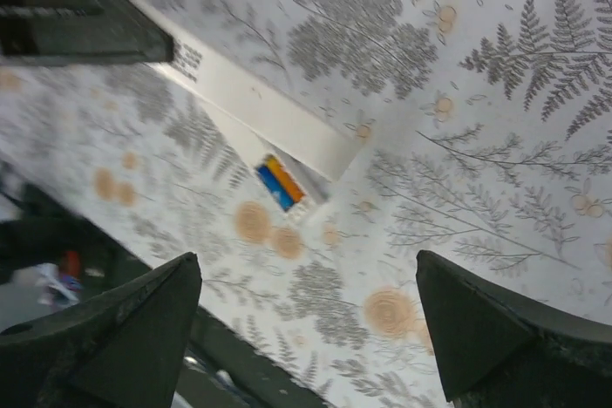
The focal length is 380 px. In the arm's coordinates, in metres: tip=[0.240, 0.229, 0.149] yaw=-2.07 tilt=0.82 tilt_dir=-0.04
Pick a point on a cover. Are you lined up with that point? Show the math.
Cover: pixel (261, 105)
Spot straight below the gripper: (399, 207)
Gap right in the image ≈ -0.056 m
Gap up in the image ≈ 0.069 m
Image right, in the arm's axes = (cos(yaw), sin(yaw)) = (cos(-2.07), sin(-2.07)) = (-0.479, -0.878)
Image up, in the arm's axes = (-sin(yaw), cos(yaw)) = (0.878, -0.479)
Move = gap right × image right + gap up × image up = -0.056 × (-0.479, -0.878) + 0.069 × (0.878, -0.479) = (0.087, 0.016) m
Goal = tip + move = (0.240, 0.229) + (0.087, 0.016) = (0.327, 0.245) m
Distance to move = √(0.087² + 0.016²) = 0.088 m
Lined up (within 0.02 m)? 0.088 ≥ 0.02, so no
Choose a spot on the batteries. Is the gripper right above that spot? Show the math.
Batteries: pixel (282, 182)
Spot straight below the gripper: (399, 207)
Gap right in the image ≈ -0.091 m
Gap up in the image ≈ 0.018 m
Image right, in the arm's axes = (cos(yaw), sin(yaw)) = (cos(-2.07), sin(-2.07)) = (-0.479, -0.878)
Image up, in the arm's axes = (-sin(yaw), cos(yaw)) = (0.878, -0.479)
Move = gap right × image right + gap up × image up = -0.091 × (-0.479, -0.878) + 0.018 × (0.878, -0.479) = (0.059, 0.071) m
Goal = tip + move = (0.240, 0.229) + (0.059, 0.071) = (0.299, 0.300) m
Distance to move = √(0.059² + 0.071²) = 0.092 m
Lined up (within 0.02 m)? 0.092 ≥ 0.02, so no
